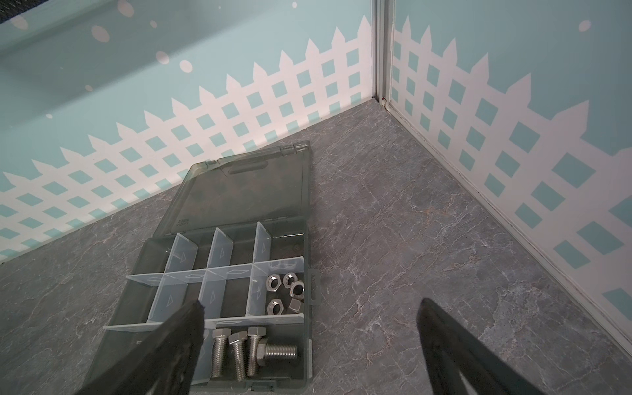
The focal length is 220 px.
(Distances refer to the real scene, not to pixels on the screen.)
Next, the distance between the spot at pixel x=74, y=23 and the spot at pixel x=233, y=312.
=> I'd say 48.5 centimeters.
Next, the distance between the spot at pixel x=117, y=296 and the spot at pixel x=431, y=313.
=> I'd say 52.7 centimeters.
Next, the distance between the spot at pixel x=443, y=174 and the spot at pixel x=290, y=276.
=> I'd say 30.5 centimeters.
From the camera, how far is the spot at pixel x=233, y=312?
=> 33.4 centimeters, roughly.
